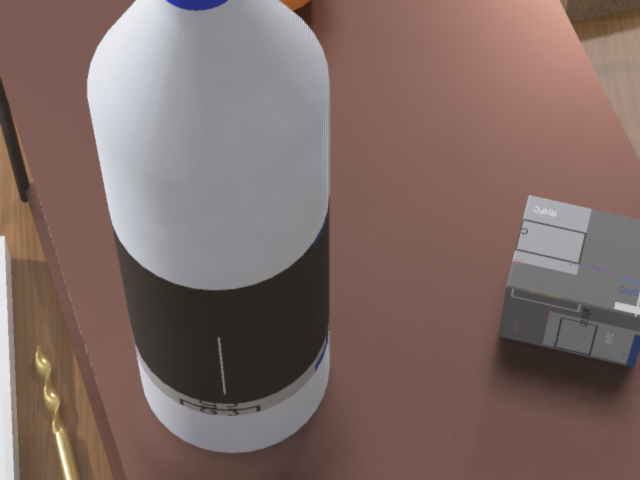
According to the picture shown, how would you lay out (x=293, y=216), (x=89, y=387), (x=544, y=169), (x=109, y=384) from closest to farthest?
1. (x=293, y=216)
2. (x=109, y=384)
3. (x=544, y=169)
4. (x=89, y=387)

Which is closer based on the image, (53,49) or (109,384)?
(109,384)

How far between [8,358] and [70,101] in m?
0.23

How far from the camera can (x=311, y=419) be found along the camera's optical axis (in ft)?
2.93

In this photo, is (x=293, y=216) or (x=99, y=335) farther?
(x=99, y=335)

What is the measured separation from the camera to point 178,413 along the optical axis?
865mm

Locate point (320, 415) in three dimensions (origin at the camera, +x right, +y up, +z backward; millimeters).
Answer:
(0, -81, -895)

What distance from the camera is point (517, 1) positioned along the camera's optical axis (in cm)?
101.3

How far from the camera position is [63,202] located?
95.3cm

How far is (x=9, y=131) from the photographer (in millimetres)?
1169

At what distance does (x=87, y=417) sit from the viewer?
1.17 meters

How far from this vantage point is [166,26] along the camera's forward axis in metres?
0.66

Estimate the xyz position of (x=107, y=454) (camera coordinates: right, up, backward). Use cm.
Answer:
(-12.4, -12.6, -113.7)

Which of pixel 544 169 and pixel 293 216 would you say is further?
pixel 544 169

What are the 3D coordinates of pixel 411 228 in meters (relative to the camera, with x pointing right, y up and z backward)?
(0.044, 0.006, -0.945)

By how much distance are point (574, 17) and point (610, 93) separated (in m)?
0.06

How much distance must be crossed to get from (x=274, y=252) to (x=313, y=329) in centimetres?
9.2

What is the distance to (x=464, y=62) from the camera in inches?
39.13

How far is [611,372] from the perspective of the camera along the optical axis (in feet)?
2.97

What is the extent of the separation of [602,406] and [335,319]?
13.1 cm

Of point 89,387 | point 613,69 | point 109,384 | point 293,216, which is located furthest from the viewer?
point 613,69

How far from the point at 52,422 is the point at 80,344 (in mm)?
51

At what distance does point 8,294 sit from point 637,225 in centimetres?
45.1
